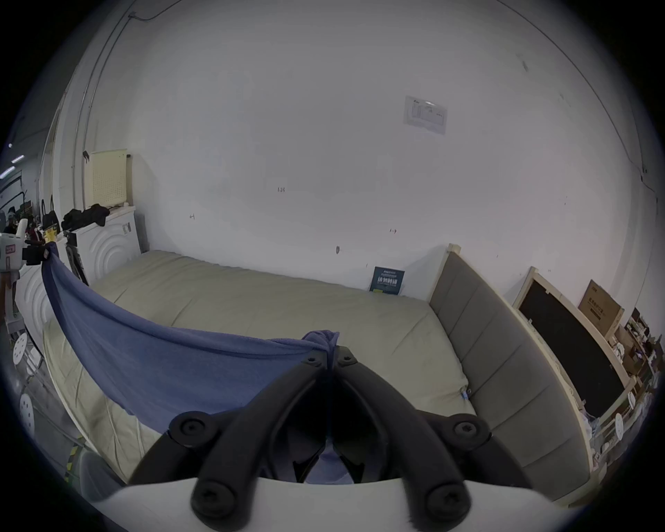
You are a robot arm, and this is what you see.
How far away from the viewer does point column 214, row 147 sit? Answer: 872 mm
Say the depth of point column 165, row 267. Answer: 931 mm
From where the camera stands, is point column 287, row 258 or point column 427, row 315 closer? Answer: Point column 427, row 315
How far is point column 445, row 194 from me, looking through this camera? Answer: 870 mm
At what distance from the camera does point column 374, row 97 appear? Answer: 705 mm
Say the depth of point column 456, row 124. Answer: 697 mm
